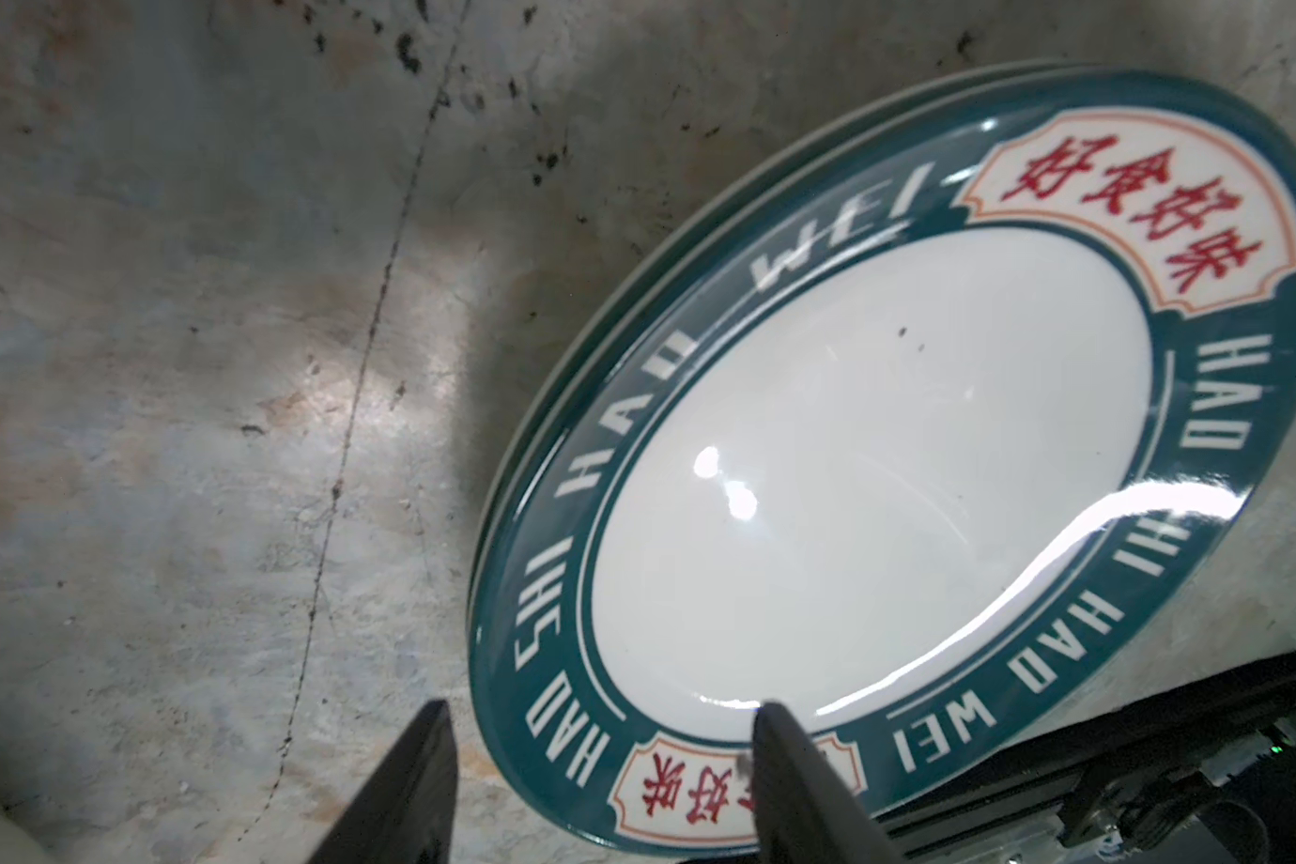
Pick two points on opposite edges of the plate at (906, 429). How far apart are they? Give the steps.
Actual size ≈ 17.9 cm
Opposite edges: (506, 777), (1269, 122)
Apparent size = sqrt((1269 - 506)^2 + (777 - 122)^2) = 1006 px
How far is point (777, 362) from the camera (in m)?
0.12
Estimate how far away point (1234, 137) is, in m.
0.10
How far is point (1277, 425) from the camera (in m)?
0.15
